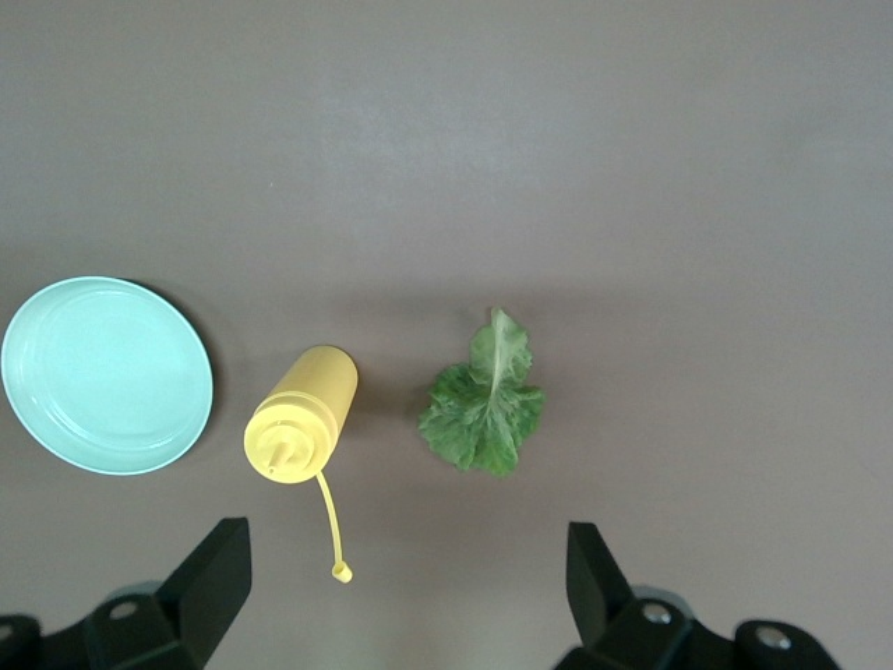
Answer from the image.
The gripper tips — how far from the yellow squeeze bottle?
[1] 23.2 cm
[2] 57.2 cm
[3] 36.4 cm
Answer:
1
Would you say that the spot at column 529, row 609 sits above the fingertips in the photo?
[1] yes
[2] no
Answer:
2
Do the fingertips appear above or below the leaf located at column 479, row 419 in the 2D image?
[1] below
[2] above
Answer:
1
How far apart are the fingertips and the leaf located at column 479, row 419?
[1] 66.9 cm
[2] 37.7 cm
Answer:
2
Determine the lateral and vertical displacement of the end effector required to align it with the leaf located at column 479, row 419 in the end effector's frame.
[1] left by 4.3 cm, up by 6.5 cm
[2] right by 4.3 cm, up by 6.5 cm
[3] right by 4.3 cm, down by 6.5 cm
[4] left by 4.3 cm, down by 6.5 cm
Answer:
3
